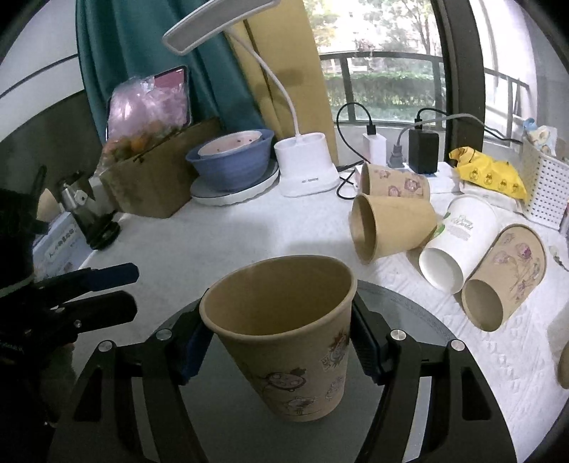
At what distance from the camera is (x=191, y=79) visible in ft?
1.28

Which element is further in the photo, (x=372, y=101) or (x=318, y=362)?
(x=372, y=101)

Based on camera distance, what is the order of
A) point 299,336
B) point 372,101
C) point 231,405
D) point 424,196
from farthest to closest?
point 372,101
point 424,196
point 231,405
point 299,336

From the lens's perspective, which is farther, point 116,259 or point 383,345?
point 116,259

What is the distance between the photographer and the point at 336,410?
0.367 feet

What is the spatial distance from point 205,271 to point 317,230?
0.485 feet

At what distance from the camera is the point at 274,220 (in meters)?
0.31

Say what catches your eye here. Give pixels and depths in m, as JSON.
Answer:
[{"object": "brown paper cup", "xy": [284, 338], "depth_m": 0.065}]

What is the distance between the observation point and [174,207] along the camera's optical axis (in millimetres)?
387

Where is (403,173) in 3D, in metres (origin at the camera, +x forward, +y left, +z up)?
(0.229, -0.148, 0.072)

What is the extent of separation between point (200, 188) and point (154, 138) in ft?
0.49

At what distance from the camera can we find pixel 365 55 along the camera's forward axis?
45.68 inches

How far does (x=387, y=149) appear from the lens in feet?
0.97

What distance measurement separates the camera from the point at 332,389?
0.09m

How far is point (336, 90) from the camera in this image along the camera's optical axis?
1441 millimetres

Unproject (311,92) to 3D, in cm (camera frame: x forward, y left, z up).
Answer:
(30.8, -5.0, 23.2)

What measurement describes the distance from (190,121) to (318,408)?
1.688 feet

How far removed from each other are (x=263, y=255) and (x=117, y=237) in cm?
34.7
